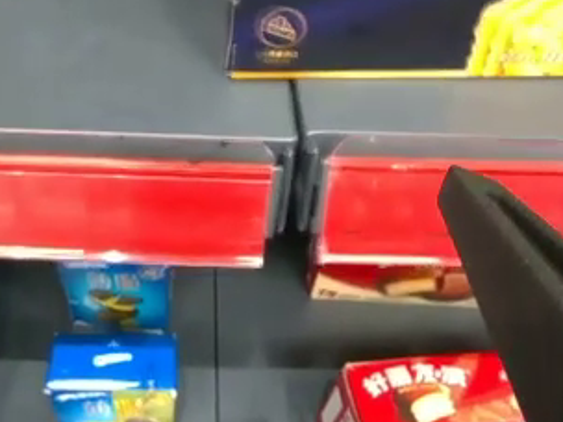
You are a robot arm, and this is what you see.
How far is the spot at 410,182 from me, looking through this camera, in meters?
It's roughly 0.219 meters from the lens.

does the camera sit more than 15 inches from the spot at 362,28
no

